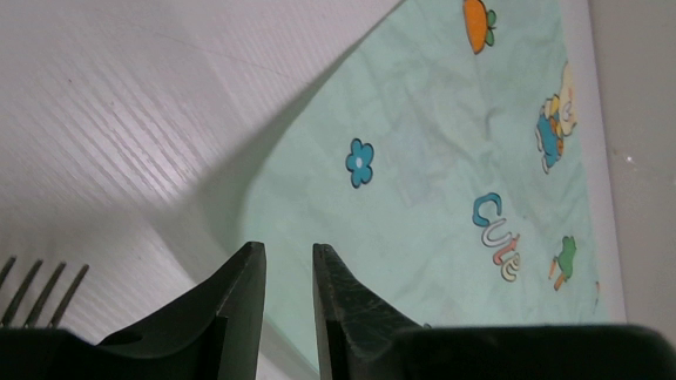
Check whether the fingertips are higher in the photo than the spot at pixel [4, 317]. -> yes
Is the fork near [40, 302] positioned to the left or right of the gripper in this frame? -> left
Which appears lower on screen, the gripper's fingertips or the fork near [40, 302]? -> the fork near [40, 302]
